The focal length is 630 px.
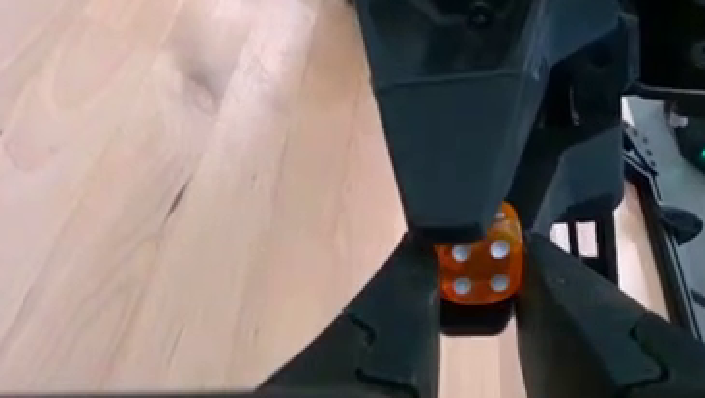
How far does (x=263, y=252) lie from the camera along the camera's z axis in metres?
0.36

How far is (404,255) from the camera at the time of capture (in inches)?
3.73

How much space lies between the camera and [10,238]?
0.29 metres

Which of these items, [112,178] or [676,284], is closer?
[112,178]

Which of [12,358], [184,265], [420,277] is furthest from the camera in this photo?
[184,265]

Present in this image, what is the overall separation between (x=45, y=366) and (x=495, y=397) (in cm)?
26.3

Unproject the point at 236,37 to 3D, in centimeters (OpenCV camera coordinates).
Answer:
(-7.8, -11.1, 43.6)

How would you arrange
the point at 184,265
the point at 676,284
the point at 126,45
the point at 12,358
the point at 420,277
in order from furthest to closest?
1. the point at 676,284
2. the point at 126,45
3. the point at 184,265
4. the point at 12,358
5. the point at 420,277

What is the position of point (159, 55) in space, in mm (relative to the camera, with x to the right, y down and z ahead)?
(-116, -88, 391)

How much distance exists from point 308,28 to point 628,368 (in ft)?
1.50

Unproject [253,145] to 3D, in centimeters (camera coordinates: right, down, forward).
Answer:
(-6.0, -3.4, 39.8)

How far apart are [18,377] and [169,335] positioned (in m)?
0.06

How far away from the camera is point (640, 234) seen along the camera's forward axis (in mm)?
647

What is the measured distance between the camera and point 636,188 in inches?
27.40

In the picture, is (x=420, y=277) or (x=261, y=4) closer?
(x=420, y=277)

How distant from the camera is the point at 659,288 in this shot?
2.015 ft

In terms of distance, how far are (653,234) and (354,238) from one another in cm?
40.9

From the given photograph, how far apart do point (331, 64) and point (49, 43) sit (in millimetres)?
198

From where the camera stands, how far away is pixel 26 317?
28.0 cm

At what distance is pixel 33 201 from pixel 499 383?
0.29 meters

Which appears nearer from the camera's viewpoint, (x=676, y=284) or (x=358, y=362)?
(x=358, y=362)

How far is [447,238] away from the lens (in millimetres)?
97

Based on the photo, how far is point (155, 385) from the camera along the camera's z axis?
297mm
